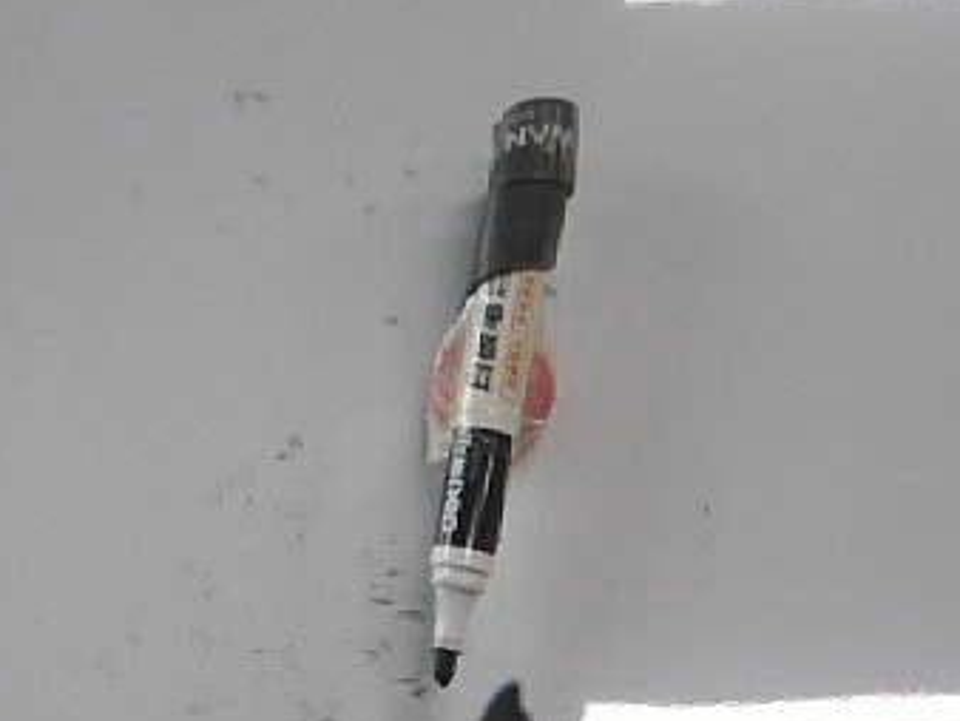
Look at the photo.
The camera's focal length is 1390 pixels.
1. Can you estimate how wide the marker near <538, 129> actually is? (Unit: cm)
Approx. 1.7 centimeters
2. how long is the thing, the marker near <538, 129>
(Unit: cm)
Approx. 13.8 centimeters
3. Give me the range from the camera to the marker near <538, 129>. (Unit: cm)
Approx. 32.7 centimeters
